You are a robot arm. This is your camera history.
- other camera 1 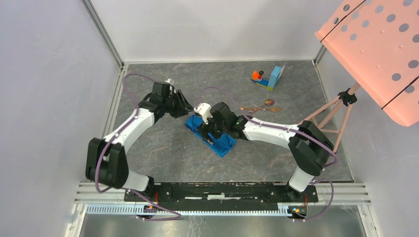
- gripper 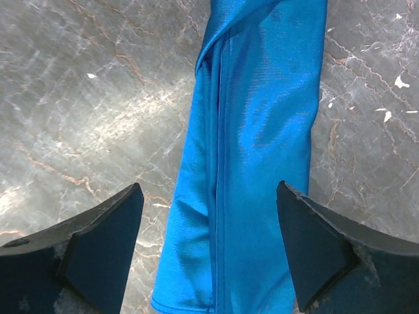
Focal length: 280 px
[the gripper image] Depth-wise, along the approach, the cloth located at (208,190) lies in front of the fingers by 31 millimeters.
